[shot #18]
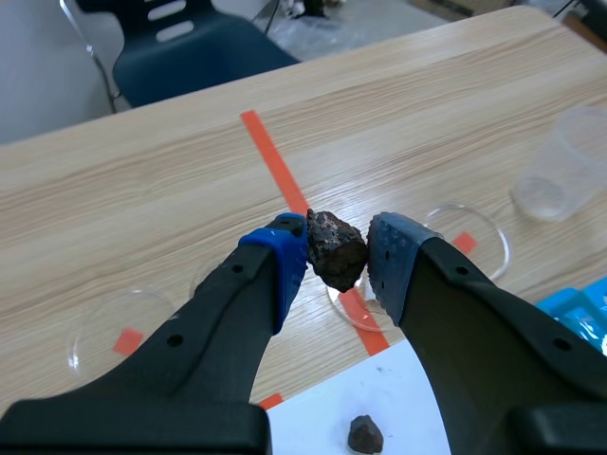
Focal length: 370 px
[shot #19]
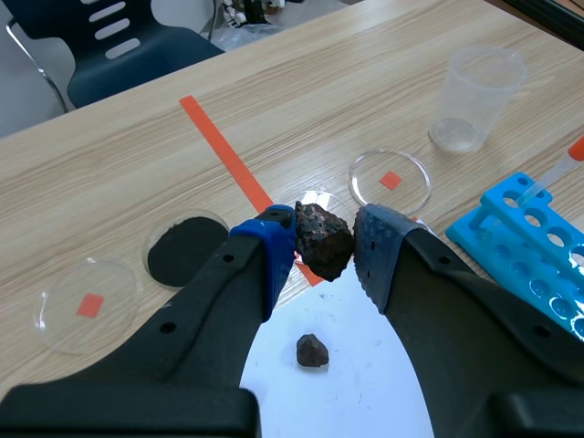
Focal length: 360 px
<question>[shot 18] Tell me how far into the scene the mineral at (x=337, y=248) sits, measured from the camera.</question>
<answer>13.7 centimetres</answer>
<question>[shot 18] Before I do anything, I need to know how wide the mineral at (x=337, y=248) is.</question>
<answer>2.2 centimetres</answer>
